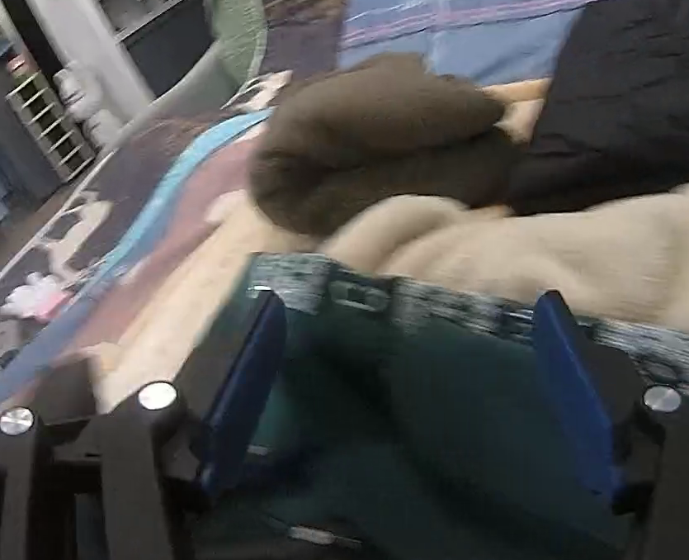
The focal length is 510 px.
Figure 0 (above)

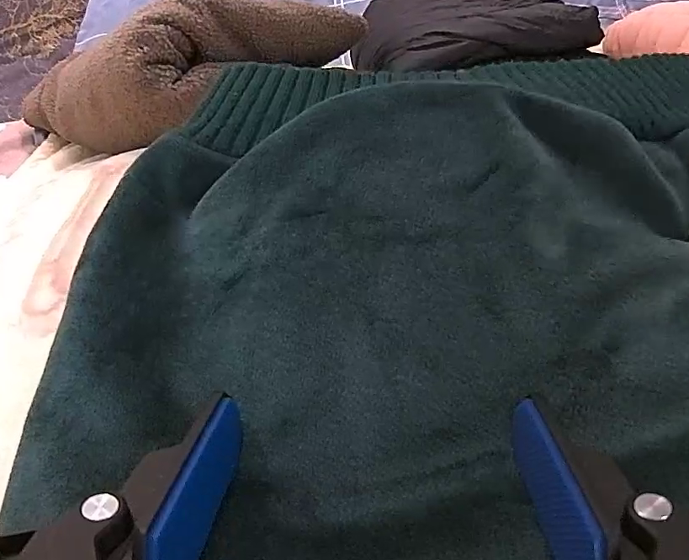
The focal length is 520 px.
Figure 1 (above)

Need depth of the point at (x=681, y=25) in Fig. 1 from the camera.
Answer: about 16.1 inches
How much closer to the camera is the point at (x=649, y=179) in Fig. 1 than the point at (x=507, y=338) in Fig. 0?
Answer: 2.7 inches
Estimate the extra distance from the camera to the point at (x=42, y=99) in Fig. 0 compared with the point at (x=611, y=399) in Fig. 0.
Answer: about 137.9 inches
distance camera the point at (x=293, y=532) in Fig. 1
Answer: about 3.9 inches
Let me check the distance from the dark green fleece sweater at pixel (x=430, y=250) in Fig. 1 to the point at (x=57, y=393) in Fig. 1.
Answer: about 4.3 inches
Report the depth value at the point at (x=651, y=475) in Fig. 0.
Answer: about 2.5 inches
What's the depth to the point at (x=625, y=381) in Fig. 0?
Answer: about 3.2 inches
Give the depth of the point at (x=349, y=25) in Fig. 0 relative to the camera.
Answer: about 40.0 inches
